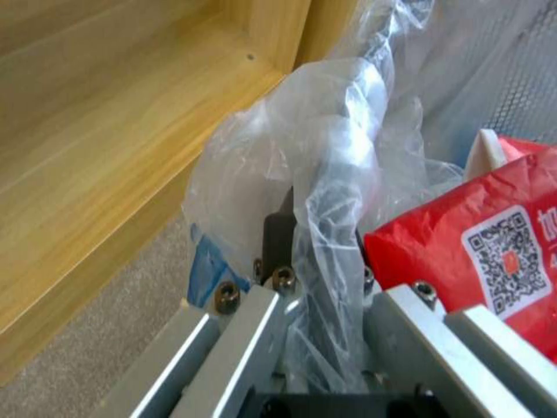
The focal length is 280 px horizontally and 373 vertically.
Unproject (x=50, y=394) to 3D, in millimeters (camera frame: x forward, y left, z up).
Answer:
(375, 305, -185)

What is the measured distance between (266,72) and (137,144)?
10.61 inches

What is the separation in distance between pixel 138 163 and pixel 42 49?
218 mm

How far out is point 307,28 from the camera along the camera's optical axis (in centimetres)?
59.2

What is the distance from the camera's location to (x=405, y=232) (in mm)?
154

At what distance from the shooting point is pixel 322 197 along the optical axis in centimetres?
11.0

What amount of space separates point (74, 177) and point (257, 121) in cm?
35.6

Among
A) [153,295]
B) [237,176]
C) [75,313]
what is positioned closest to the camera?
[237,176]

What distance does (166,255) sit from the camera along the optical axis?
1.537ft

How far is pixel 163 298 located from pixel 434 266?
415mm

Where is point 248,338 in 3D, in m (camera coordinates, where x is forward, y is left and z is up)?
(0.080, 0.008, -0.027)

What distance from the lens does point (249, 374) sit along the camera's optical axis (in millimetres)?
75

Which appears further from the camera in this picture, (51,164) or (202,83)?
(202,83)

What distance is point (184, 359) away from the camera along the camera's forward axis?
0.257 feet

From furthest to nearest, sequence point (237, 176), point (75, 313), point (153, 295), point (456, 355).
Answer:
point (153, 295)
point (75, 313)
point (237, 176)
point (456, 355)

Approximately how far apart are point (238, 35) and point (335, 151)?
0.541 meters

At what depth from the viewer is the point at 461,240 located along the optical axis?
15.1cm

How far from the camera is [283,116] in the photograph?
0.142 m

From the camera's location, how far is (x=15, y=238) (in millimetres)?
335

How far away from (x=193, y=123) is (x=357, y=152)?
0.410 m

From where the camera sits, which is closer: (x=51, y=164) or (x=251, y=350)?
(x=251, y=350)

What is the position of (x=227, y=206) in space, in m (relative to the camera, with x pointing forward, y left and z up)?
(0.143, 0.025, 0.002)

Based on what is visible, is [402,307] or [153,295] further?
[153,295]
